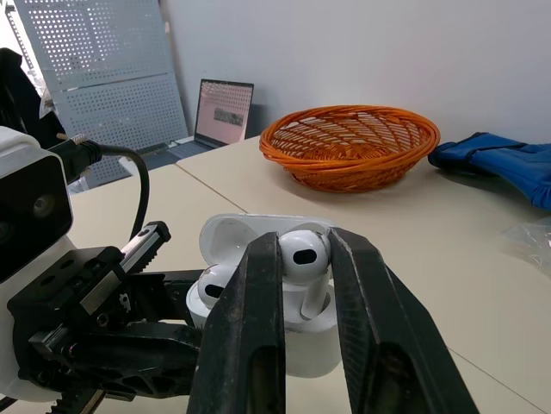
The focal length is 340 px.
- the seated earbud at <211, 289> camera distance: 11.4 centimetres
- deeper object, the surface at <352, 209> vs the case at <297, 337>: the surface at <352, 209>
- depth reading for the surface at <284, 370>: 5.9 centimetres
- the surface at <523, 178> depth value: 42.6 centimetres
